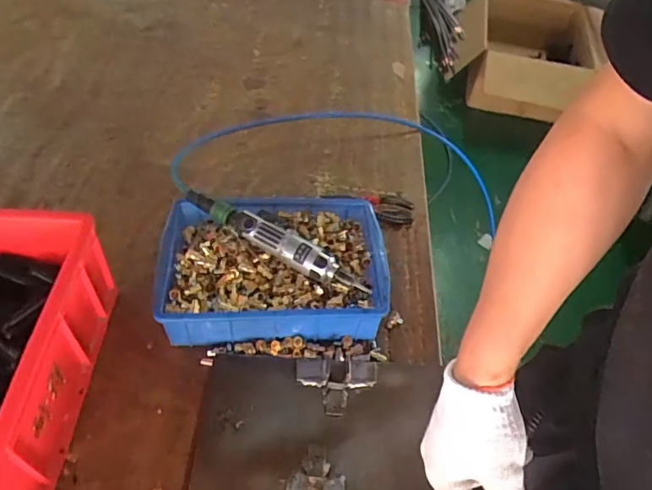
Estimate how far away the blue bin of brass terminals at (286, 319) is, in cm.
68.2
